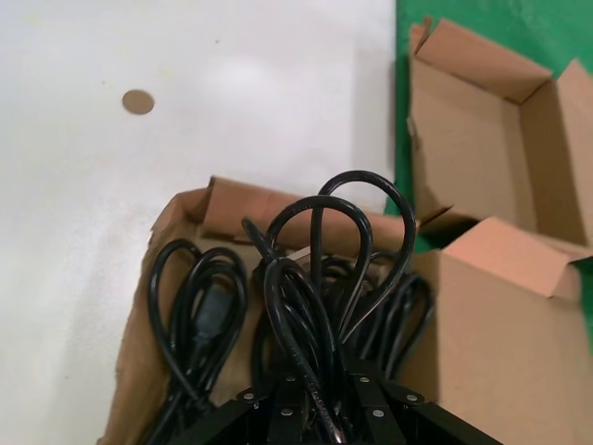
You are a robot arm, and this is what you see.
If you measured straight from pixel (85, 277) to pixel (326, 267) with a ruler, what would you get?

7 inches.

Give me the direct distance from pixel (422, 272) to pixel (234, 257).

6 inches.

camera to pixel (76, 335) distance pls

10 inches.

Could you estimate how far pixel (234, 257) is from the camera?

11 inches.

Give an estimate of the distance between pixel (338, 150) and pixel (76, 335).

11 inches.

